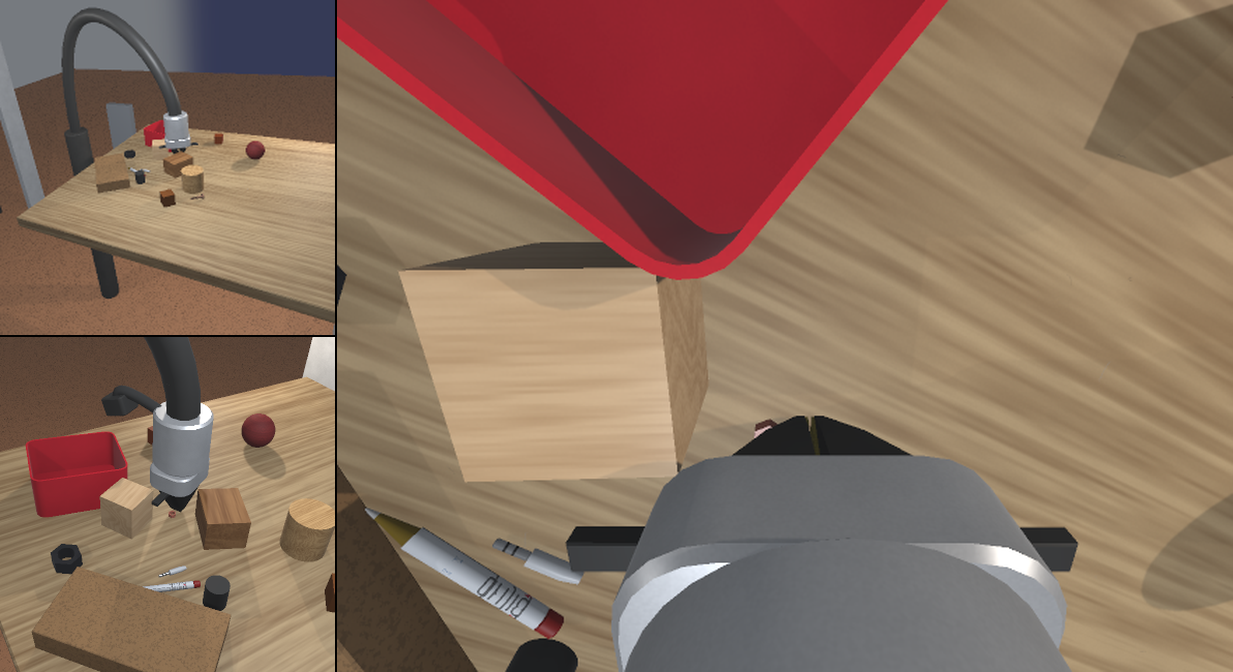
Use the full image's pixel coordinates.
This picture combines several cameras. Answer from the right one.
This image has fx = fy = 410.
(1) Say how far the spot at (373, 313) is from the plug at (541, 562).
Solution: Around 4.1 inches, point to point.
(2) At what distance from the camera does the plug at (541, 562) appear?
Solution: Somewhere near 6.2 inches.
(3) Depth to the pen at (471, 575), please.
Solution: 6.2 inches or so.
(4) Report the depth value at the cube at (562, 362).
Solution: I'd say 3.4 inches.
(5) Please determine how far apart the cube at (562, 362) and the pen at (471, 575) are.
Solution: It's about 5.3 inches.
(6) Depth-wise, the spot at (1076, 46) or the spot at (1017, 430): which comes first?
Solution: the spot at (1076, 46)
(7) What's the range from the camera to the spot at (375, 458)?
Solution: Around 5.8 inches.
